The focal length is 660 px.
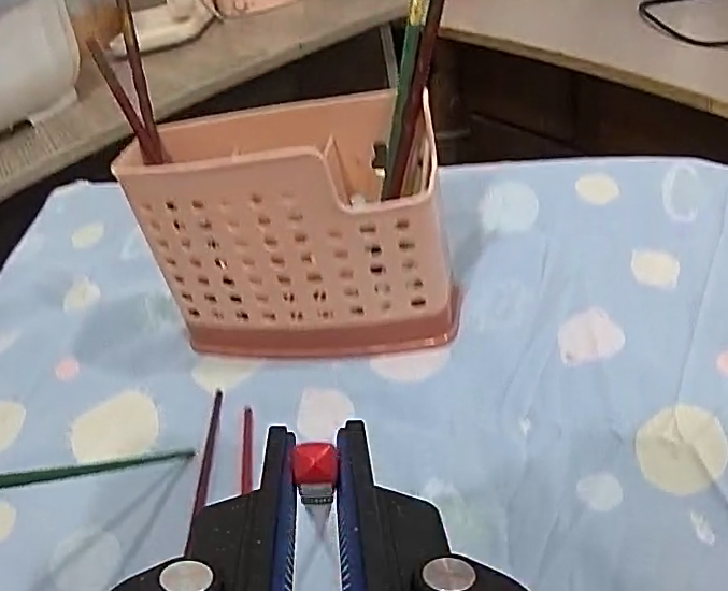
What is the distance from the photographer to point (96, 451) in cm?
39.4

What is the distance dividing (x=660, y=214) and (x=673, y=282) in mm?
71

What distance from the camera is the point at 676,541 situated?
27.3 cm

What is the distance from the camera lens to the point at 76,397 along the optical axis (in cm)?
43.6

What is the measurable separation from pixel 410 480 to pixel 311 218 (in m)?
0.150

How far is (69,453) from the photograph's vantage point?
395mm

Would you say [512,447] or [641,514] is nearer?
[641,514]

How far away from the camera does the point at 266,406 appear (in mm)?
400

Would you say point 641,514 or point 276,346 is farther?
point 276,346

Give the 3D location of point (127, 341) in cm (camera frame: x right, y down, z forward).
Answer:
(-17.5, 3.4, 47.3)

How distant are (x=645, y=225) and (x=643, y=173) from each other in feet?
0.198

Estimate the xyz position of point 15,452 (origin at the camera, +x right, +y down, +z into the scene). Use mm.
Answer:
(-235, 109, 401)

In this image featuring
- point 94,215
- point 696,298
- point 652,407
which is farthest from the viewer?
point 94,215

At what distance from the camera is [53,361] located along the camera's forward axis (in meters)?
0.468

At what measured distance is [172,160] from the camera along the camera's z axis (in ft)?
1.391

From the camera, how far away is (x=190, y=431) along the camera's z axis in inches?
15.57

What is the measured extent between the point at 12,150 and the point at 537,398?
656mm

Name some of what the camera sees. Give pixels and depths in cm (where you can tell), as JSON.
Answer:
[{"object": "pink perforated utensil holder", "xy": [287, 249], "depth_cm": 37.9}, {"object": "red chopstick", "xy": [313, 463]}]
